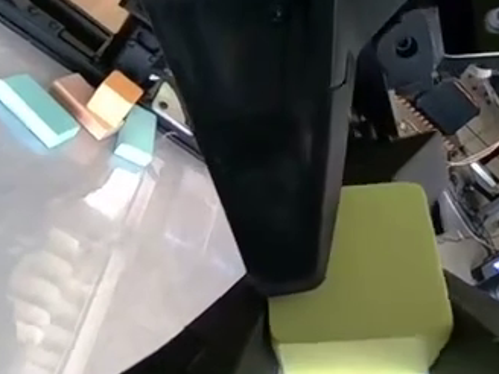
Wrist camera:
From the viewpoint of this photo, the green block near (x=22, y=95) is 15.2 inches away.
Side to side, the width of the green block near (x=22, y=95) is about 1.3 inches.
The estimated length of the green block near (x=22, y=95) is 2.6 inches.
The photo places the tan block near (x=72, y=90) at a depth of 16.8 inches.
